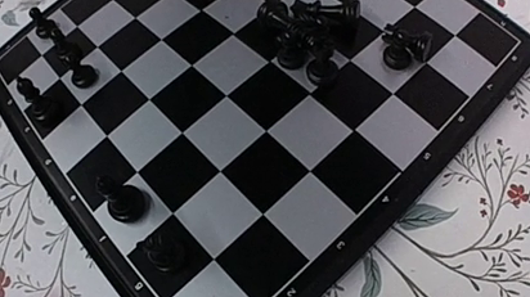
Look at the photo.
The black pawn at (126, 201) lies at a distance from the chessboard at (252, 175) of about 6 centimeters.
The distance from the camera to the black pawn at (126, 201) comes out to 21 centimeters.
